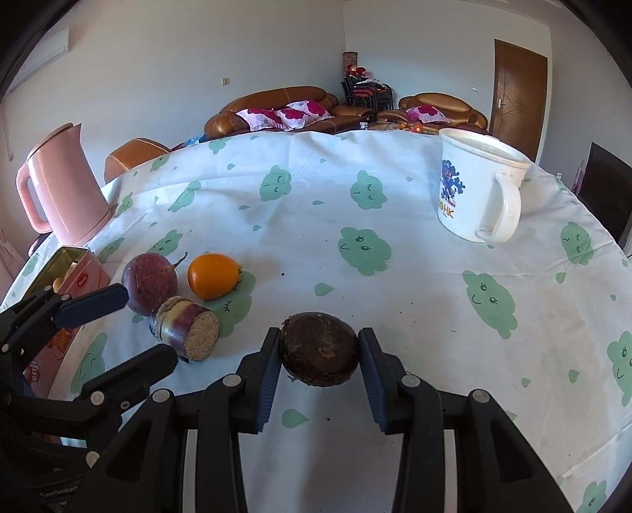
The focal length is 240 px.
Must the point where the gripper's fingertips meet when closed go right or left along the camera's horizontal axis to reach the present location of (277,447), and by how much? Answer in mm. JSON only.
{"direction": "left", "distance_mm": 23}

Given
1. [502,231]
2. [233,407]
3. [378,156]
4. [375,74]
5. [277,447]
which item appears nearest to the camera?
[233,407]

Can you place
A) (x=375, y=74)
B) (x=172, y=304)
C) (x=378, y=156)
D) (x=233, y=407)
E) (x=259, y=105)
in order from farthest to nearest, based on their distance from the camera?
(x=375, y=74)
(x=259, y=105)
(x=378, y=156)
(x=172, y=304)
(x=233, y=407)

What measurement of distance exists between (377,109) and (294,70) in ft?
4.56

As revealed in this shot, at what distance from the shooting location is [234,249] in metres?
0.22

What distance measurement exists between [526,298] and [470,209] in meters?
0.10

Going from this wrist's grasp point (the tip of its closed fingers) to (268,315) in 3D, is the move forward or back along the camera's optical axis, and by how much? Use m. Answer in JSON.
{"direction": "forward", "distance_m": 0.035}

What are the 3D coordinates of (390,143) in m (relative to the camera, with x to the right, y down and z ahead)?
(0.097, -0.173, 0.283)

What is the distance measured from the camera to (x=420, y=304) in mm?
160

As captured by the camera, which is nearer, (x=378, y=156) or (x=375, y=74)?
(x=378, y=156)

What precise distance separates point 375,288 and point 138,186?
0.46 meters

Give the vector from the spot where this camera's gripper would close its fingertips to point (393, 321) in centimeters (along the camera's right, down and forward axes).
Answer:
(4.8, -0.4, 2.3)

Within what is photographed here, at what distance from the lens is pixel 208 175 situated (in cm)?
32.7

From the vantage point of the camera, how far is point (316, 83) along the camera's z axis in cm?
292.7

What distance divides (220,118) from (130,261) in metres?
2.57

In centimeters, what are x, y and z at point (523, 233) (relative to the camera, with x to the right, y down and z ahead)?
(23.1, -4.4, 19.9)

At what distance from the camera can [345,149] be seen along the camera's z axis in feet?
0.96

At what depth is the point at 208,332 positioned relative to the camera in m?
0.14

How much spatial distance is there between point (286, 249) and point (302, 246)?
0.01m

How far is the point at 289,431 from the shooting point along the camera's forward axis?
0.11 m

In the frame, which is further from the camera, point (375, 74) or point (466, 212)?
point (375, 74)

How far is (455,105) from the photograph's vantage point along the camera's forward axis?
2381mm

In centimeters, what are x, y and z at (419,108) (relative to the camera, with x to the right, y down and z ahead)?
(134.4, -218.0, 249.3)

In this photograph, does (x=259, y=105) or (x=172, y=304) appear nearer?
(x=172, y=304)

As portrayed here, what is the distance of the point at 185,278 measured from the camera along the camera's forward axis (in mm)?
196

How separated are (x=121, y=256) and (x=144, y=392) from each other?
24.8cm

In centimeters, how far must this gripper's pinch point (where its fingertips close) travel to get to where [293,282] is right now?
6.4
